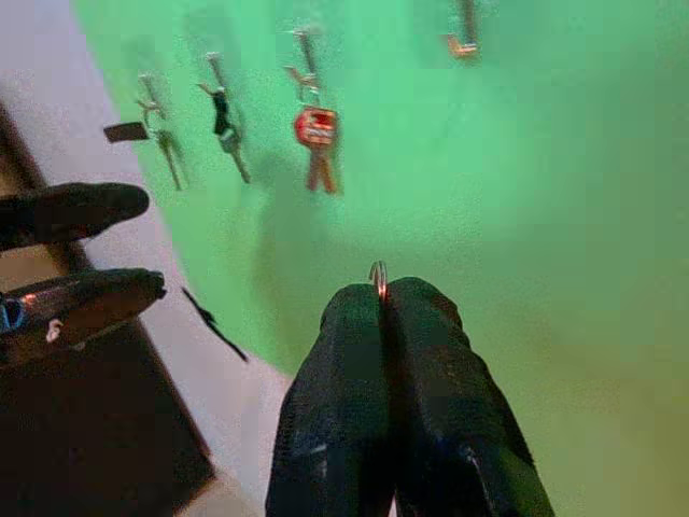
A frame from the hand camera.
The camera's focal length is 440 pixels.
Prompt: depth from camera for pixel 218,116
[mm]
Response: Approx. 269 mm.

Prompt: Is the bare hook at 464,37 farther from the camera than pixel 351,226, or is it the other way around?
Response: Pixel 351,226.

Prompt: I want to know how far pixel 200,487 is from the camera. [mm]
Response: Approx. 890 mm.

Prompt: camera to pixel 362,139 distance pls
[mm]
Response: Approx. 217 mm.

